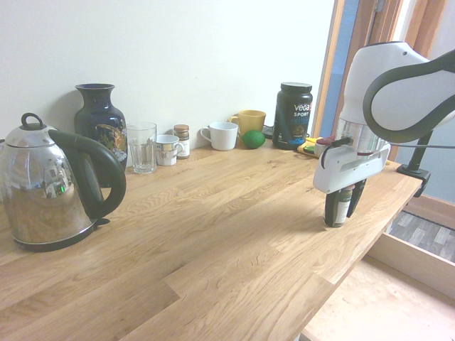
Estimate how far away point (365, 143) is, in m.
0.493
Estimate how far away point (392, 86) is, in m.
0.357
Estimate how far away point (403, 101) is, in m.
0.349
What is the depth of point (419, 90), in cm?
33.9
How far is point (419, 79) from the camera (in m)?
0.339
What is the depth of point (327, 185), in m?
0.497
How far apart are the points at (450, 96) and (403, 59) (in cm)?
14.0
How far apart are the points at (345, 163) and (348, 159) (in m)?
0.009
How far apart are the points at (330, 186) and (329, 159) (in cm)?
5.0
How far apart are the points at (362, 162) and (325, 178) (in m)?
0.101
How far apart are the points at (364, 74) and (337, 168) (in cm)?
16.1
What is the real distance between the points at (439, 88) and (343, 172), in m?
0.211
